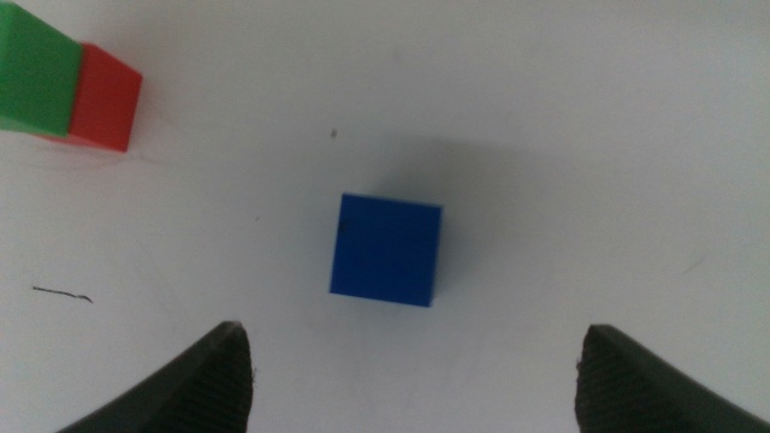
Question: If I want to set a napkin beside the blue cube at 386,251 on the side facing the red cube at 108,79, which side of the blue cube at 386,251 is that in the image, right or left?
Answer: left

Question: If the blue cube at 386,251 were turned to face the green cube at 41,54, would it be facing to the left or right in the photo?
Answer: left

Question: With a dark bar growing down from the image's top, would the blue cube at 386,251 stay uncovered longer than the red cube at 108,79?
Answer: yes

